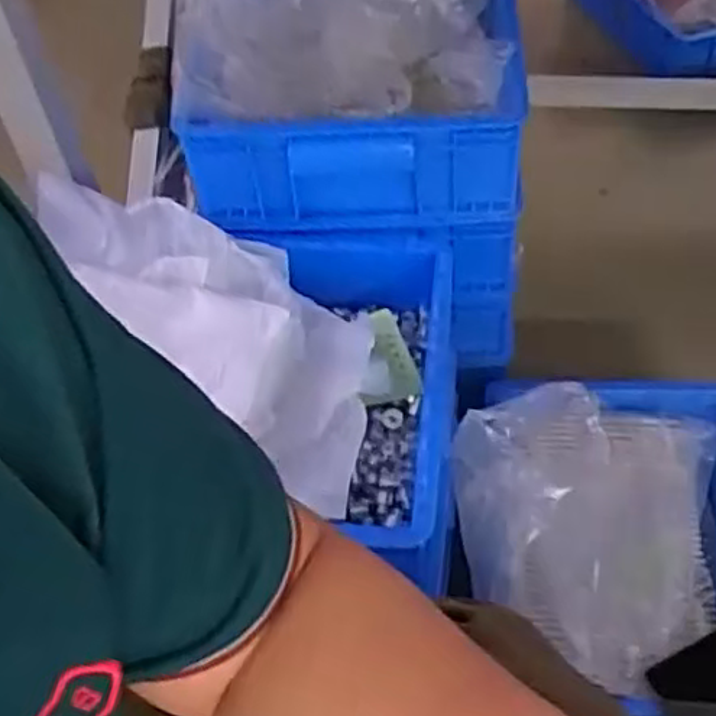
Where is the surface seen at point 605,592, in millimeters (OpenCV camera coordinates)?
(213, 202, 777)

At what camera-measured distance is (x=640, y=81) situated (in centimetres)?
117.1

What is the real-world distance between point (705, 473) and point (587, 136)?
1.885 feet

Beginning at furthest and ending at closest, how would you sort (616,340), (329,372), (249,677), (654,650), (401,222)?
(616,340) > (401,222) > (654,650) > (329,372) > (249,677)

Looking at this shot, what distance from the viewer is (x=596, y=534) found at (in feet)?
2.664

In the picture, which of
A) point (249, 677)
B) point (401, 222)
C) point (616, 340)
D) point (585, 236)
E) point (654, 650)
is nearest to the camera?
point (249, 677)

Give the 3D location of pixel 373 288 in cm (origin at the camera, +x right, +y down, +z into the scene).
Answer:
(1.5, -6.2, 81.3)

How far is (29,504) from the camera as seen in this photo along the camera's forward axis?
23.6 cm

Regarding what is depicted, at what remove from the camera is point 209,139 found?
2.479 ft

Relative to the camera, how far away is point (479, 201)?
0.790 metres

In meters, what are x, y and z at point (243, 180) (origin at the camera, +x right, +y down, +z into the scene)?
(-0.097, -0.152, 0.782)

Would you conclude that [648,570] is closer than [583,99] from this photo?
Yes

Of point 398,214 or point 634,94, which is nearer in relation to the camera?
point 398,214

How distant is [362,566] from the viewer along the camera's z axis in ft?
1.274

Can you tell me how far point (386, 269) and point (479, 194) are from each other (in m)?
0.104

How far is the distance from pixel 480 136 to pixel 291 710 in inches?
20.57

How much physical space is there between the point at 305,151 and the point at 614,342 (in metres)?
0.561

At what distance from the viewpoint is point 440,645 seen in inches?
13.90

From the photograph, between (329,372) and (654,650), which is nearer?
(329,372)

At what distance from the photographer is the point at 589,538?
80.8 centimetres

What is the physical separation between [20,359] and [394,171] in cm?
57.1

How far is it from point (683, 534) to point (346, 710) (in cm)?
55.3

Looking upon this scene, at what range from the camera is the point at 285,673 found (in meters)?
0.357
